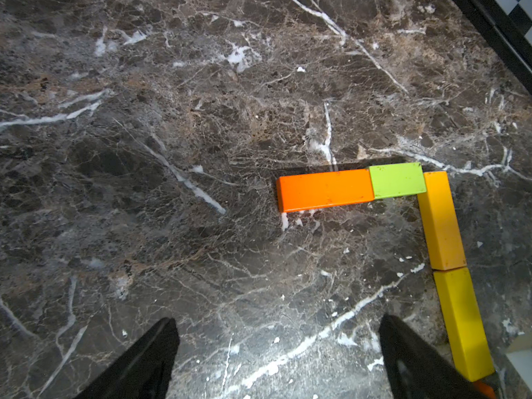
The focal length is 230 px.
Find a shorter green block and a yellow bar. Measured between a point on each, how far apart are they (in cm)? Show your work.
Shorter green block: pixel (396, 180), depth ≈ 22.4 cm
Yellow bar: pixel (472, 358), depth ≈ 21.1 cm
Offset across the image ≈ 16.5 cm
Depth offset = 22.4 - 21.1 = 1.3 cm
Distance = sqrt(offset across the image^2 + depth offset^2) = sqrt(16.5^2 + 1.3^2) = 16.6 cm
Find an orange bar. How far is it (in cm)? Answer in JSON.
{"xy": [307, 191], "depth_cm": 20.2}
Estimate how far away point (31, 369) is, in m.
0.153
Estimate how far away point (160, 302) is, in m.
0.176
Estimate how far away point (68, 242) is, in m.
0.169
